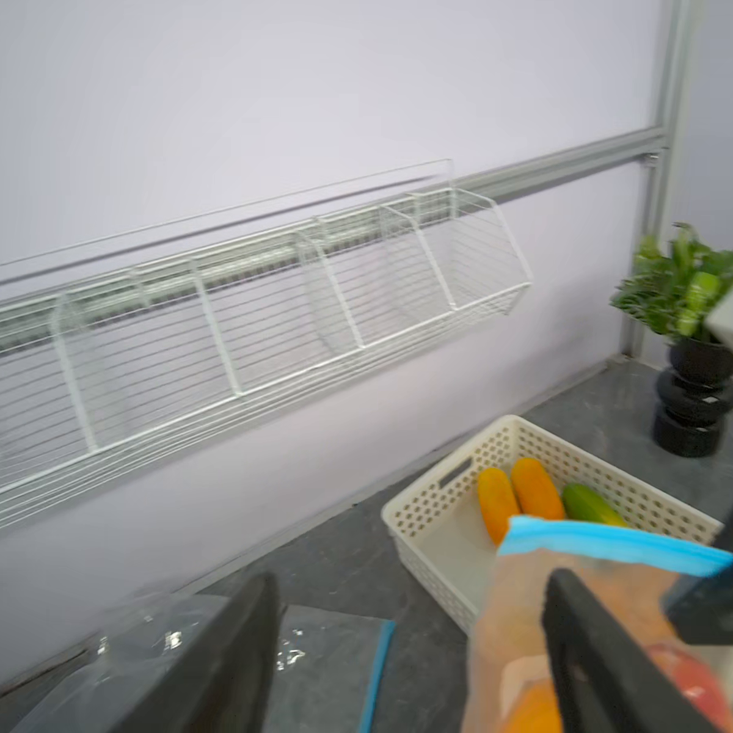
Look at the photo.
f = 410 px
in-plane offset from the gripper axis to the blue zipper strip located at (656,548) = right 3.7 in and down 1.6 in
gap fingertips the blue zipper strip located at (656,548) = 4.4 in
